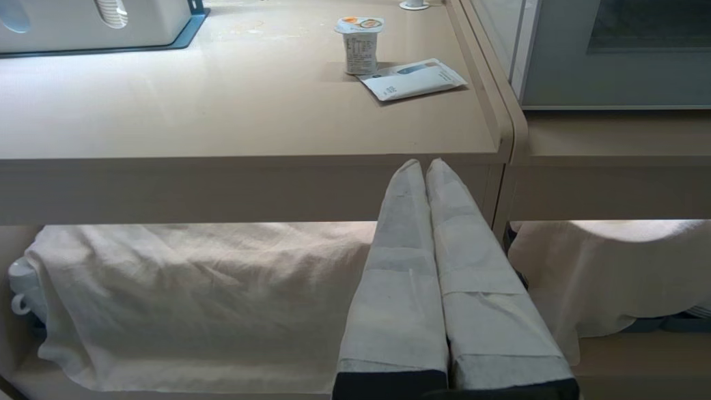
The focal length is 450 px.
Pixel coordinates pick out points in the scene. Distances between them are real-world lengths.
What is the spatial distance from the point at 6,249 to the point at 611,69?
3.259 feet

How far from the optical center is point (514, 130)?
44.1 cm

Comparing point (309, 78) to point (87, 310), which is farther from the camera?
point (87, 310)

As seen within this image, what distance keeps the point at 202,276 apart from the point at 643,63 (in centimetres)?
72.0

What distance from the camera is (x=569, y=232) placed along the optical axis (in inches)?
28.65

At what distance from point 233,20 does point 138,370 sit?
660mm

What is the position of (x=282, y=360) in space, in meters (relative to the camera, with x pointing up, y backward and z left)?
(-0.292, -0.813, 0.132)

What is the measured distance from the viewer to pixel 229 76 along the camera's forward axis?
619mm

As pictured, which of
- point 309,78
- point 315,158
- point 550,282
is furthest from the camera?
point 550,282

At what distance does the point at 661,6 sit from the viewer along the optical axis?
41.3 centimetres

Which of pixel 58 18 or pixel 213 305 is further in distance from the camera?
pixel 213 305

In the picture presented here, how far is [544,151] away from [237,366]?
65.8cm

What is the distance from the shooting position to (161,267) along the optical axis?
31.50 inches

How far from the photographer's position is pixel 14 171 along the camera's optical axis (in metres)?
0.497

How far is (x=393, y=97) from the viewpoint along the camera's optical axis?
539mm

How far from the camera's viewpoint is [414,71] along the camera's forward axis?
1.955 ft

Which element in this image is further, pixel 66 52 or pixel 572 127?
pixel 66 52

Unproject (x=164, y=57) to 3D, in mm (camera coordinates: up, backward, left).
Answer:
(214, -685, 285)

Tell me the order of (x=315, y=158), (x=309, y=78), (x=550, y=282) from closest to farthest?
(x=315, y=158), (x=309, y=78), (x=550, y=282)

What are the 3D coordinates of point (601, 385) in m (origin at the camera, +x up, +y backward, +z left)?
(-0.343, -0.785, -0.454)

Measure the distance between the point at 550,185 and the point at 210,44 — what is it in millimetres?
556

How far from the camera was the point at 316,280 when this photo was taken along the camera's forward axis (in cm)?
76.4

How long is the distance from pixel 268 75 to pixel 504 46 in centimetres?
31.3
